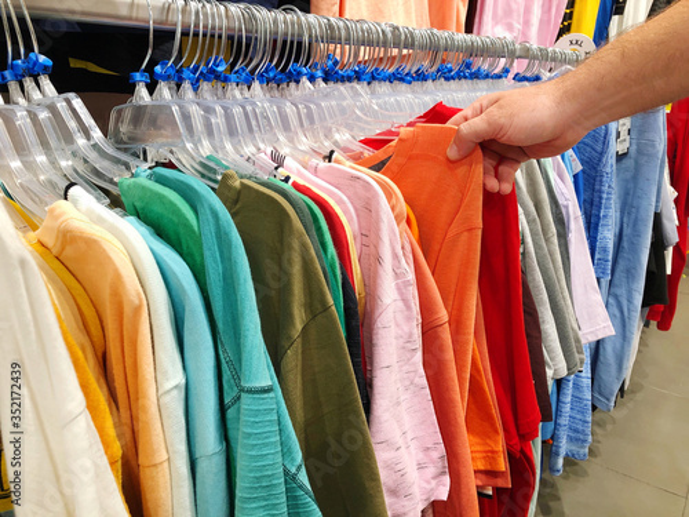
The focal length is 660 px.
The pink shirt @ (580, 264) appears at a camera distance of 56 in.
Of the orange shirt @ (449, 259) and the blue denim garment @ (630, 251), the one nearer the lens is the orange shirt.
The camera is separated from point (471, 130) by 41 in.
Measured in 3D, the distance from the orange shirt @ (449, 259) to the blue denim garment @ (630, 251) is 41 in.
